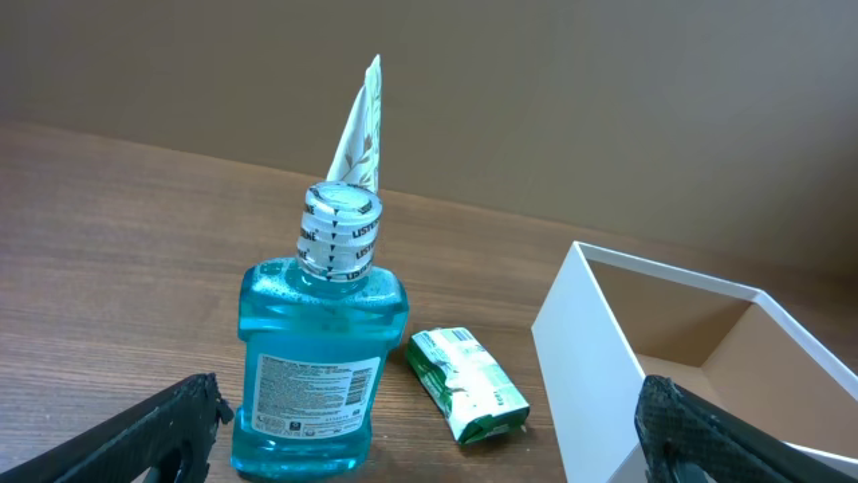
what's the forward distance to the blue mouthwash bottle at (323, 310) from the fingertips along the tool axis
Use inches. 3.2 in
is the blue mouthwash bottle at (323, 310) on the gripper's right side no
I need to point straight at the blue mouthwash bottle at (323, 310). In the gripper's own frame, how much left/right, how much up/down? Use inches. left 1.7 in and down 1.4 in
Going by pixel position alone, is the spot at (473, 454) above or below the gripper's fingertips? below
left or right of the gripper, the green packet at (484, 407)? right
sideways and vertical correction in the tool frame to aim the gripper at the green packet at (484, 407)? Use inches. right 1.4 in and down 5.9 in
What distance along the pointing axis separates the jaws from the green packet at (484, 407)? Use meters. 0.138 m
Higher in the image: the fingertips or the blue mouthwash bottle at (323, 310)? the blue mouthwash bottle at (323, 310)
